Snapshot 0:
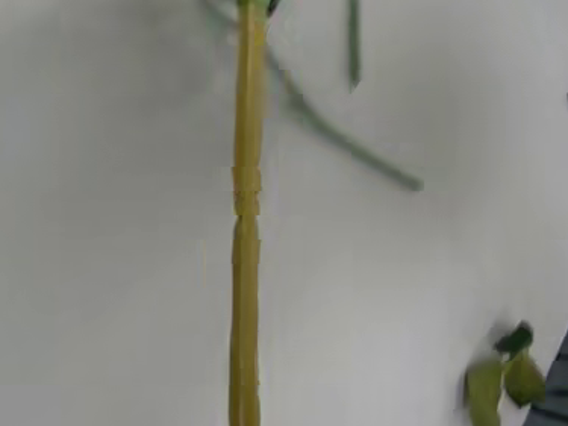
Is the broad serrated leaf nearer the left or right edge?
Right.
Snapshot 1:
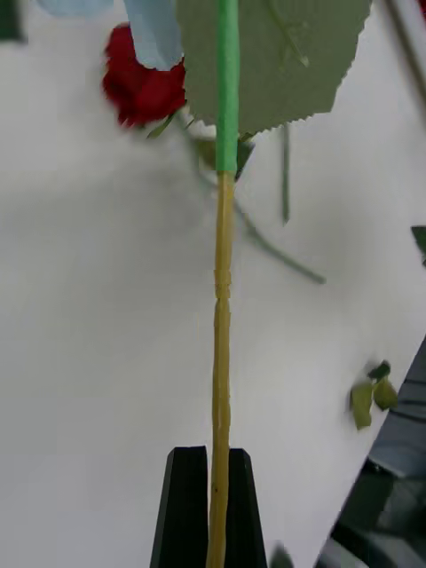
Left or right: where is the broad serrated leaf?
Right.
